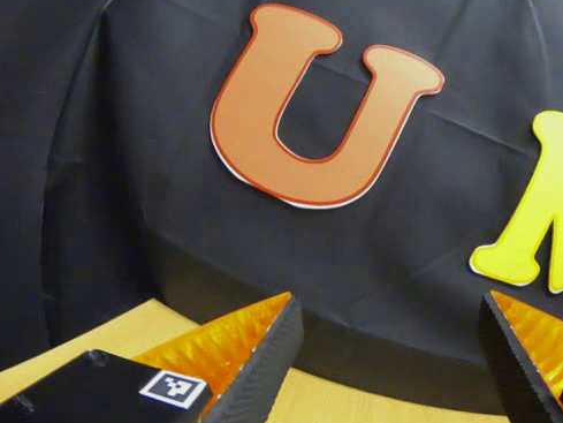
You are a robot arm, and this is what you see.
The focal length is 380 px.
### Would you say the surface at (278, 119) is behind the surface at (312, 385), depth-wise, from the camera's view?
No.

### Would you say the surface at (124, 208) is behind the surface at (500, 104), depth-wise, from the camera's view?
Yes.

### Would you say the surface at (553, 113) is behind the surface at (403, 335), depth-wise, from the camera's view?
No.

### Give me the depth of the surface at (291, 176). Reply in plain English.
Roughly 493 millimeters from the viewpoint.

